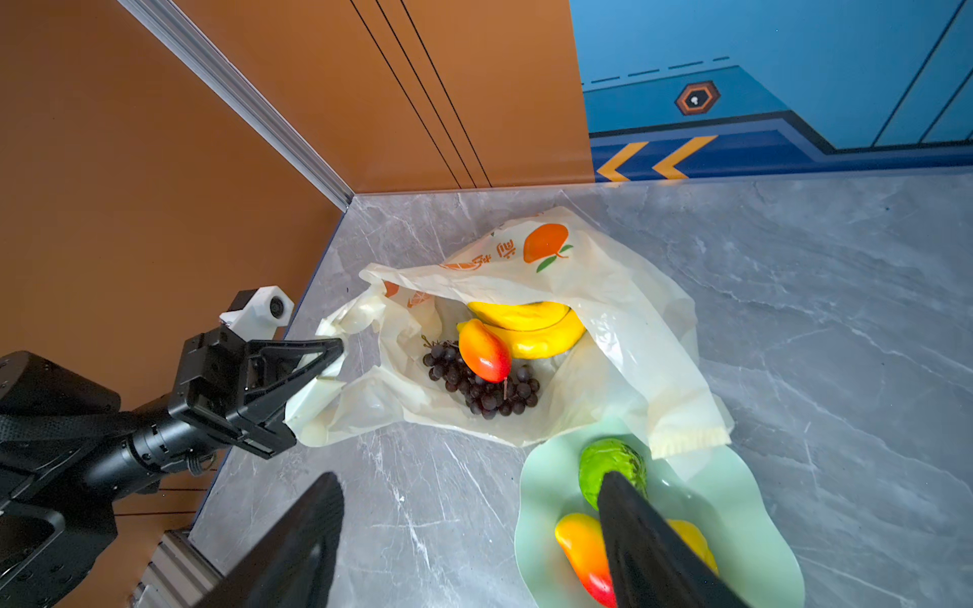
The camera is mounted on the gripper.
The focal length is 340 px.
In the image, the sideways direction away from the pale green dish at (x=717, y=501) for the gripper is left.
Increasing the gripper's distance from the bumpy green fruit at (x=606, y=457) requires a lateral move to the left.
